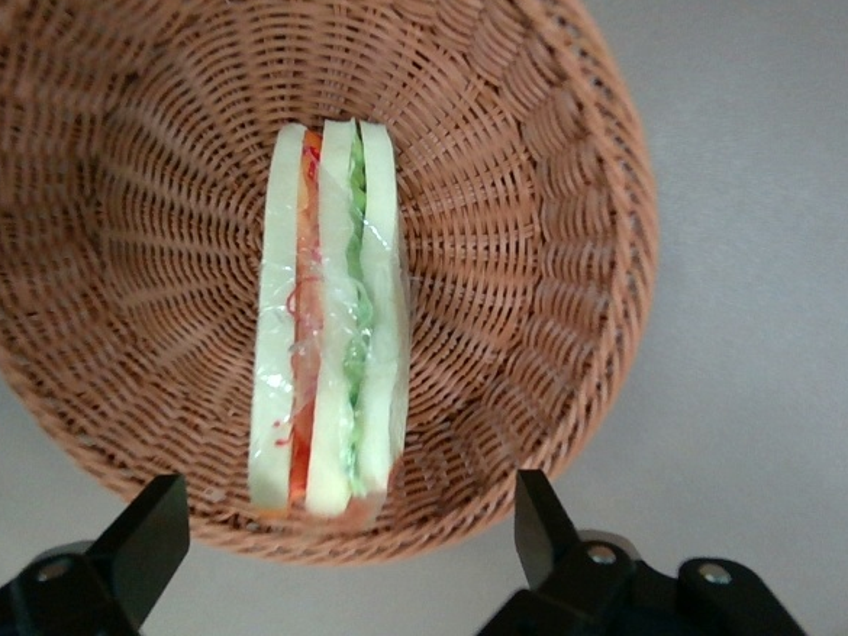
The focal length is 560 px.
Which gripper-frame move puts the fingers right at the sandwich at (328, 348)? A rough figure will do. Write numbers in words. nineteen millimetres left, thirty-two millimetres up, twenty-four millimetres forward
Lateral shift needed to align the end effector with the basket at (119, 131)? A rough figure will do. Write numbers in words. one hundred thirty millimetres left
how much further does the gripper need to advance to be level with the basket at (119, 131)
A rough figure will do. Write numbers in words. one hundred eighteen millimetres
